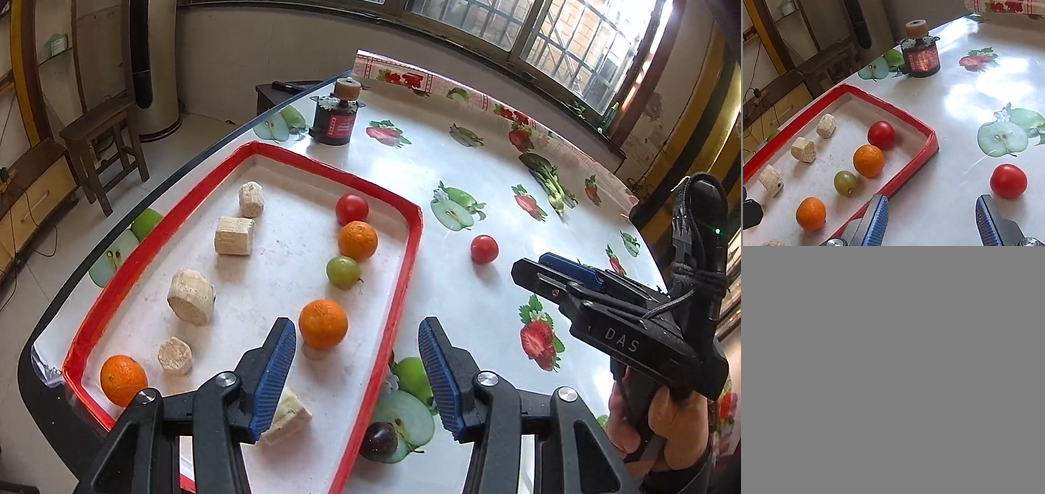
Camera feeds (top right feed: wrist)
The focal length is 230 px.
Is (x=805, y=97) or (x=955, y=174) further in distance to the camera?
(x=805, y=97)

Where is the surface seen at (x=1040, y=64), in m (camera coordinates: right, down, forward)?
(0.242, -0.105, 0.322)

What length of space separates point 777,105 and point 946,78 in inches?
62.88

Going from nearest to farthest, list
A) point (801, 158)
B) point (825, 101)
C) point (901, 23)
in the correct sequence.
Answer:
1. point (801, 158)
2. point (825, 101)
3. point (901, 23)

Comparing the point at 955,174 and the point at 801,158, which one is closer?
the point at 955,174

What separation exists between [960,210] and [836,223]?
5.09 inches

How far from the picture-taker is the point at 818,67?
143.8 centimetres

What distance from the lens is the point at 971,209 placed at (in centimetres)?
19.4

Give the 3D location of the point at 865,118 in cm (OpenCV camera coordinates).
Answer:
(-4.0, -0.7, 33.3)

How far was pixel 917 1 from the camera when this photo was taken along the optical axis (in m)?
1.73

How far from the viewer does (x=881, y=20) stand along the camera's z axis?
74.58 inches

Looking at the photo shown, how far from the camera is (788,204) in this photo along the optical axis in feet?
0.85

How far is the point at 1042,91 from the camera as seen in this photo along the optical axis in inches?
10.85

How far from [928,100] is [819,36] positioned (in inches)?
75.33

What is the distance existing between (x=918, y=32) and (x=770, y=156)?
29.8 cm

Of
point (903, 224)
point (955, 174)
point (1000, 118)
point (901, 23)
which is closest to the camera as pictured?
point (903, 224)

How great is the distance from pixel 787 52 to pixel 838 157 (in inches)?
75.15

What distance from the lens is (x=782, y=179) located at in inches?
11.60

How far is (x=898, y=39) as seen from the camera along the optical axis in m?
2.24

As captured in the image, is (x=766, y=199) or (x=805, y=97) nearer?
(x=766, y=199)

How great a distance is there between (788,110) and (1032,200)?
5.903 feet

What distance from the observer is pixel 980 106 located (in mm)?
290

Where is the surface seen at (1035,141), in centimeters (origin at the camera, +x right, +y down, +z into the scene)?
(15.6, 1.9, 22.2)
